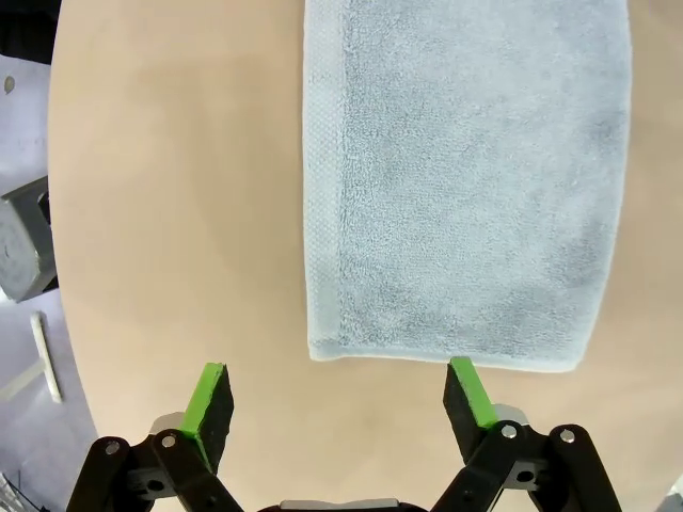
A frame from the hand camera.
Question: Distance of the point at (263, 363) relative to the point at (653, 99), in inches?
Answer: 11.6 in.

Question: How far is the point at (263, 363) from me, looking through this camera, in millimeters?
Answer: 236 mm.

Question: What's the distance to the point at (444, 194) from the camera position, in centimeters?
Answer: 19.4 cm.

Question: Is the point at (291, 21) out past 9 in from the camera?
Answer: No.

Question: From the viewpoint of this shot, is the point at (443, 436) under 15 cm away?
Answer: No.

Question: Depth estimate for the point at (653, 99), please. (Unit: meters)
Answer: 0.160 m.

